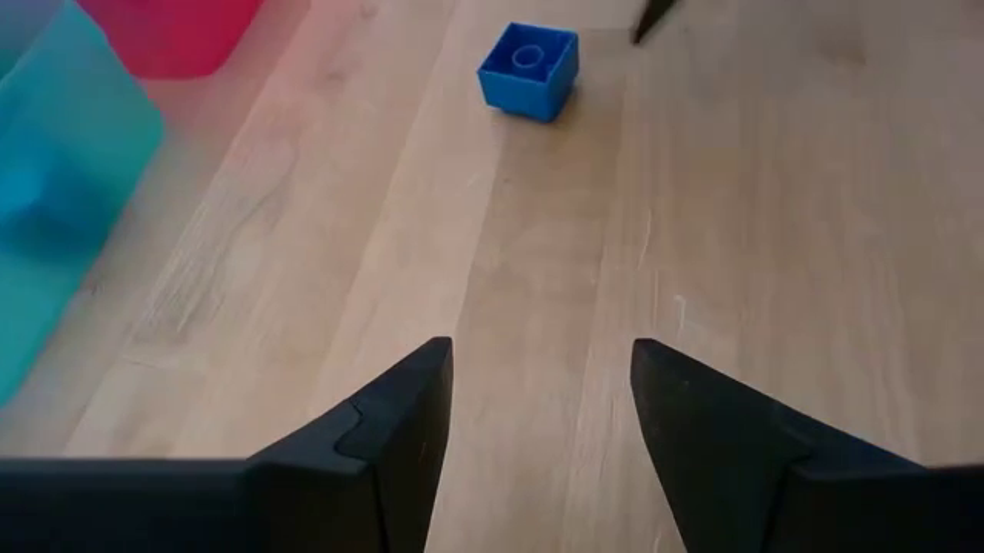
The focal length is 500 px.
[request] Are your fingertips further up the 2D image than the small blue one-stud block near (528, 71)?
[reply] no
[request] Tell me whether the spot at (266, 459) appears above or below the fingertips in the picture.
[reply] below
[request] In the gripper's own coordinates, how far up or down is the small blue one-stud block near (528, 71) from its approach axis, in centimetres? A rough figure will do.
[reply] 7 cm up
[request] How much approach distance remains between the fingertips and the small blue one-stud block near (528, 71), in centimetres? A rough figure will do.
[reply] 12 cm
